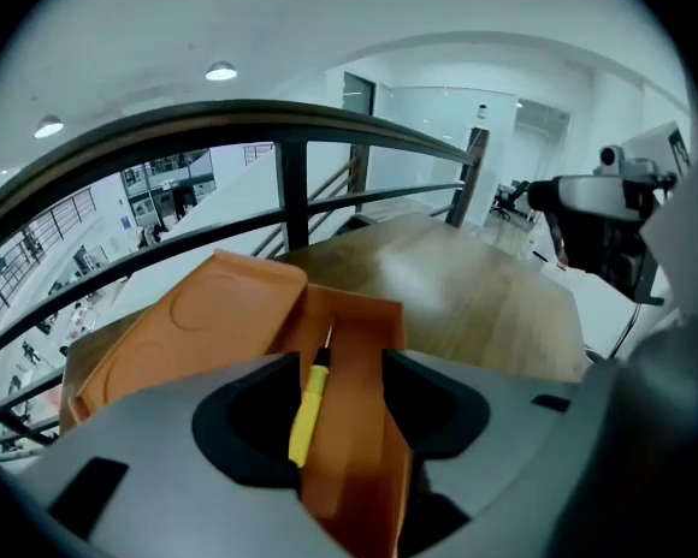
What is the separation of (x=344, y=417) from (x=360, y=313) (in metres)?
0.112

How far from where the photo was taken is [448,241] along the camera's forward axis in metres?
0.458

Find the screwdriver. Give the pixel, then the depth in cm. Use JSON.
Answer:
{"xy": [309, 409], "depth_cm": 13.6}

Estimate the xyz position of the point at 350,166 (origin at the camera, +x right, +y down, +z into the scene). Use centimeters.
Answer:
(2.8, -148.2, 214.1)

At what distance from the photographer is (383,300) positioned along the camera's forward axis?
20.3 cm

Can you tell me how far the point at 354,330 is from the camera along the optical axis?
21.2 cm

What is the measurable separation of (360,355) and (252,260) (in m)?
0.165

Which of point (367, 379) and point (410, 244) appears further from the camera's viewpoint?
point (410, 244)

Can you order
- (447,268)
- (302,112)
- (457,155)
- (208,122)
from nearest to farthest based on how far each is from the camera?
1. (208,122)
2. (302,112)
3. (447,268)
4. (457,155)

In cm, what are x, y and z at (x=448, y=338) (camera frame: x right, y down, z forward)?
(13.3, 8.1, 22.3)

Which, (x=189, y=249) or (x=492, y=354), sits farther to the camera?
(x=189, y=249)

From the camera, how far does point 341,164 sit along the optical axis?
2116 mm

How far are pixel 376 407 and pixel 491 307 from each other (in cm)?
26.3

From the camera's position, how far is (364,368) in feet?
0.594

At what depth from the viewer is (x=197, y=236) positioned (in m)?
0.275

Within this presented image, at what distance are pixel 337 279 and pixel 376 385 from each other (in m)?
0.176

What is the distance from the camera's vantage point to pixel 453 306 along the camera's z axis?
0.271 meters

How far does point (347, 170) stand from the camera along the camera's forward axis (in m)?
2.164
